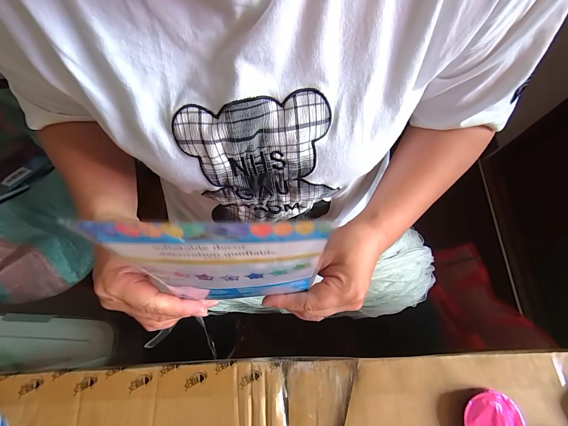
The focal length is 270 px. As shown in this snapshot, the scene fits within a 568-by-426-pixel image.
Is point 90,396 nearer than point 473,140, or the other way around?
point 90,396

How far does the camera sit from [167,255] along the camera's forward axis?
5.71 inches

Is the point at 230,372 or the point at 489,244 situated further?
the point at 489,244

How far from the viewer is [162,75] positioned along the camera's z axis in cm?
17.6

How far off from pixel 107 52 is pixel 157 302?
0.18 meters

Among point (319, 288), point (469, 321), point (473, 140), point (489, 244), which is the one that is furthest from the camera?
point (489, 244)

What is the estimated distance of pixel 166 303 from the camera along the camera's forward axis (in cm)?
22.0

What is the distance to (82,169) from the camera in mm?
286

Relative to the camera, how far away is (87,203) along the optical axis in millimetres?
270

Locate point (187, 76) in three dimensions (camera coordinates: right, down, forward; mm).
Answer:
(-65, -91, 178)

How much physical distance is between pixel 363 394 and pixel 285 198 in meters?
0.19

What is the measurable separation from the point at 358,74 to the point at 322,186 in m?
0.09

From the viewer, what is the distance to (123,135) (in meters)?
0.20

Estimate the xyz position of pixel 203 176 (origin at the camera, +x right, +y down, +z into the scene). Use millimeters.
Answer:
(-65, -29, 216)

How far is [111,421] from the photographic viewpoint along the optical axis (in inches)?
9.40

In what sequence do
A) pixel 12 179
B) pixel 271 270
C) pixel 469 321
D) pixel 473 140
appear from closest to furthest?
pixel 271 270, pixel 473 140, pixel 12 179, pixel 469 321

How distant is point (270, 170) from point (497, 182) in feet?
4.01

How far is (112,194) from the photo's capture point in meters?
0.28

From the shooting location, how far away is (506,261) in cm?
100.8

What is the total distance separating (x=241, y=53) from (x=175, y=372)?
10.72 inches

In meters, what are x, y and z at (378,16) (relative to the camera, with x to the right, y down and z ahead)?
(0.055, -0.113, 0.154)

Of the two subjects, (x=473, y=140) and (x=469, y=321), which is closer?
(x=473, y=140)

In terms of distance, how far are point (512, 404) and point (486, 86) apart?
0.885ft
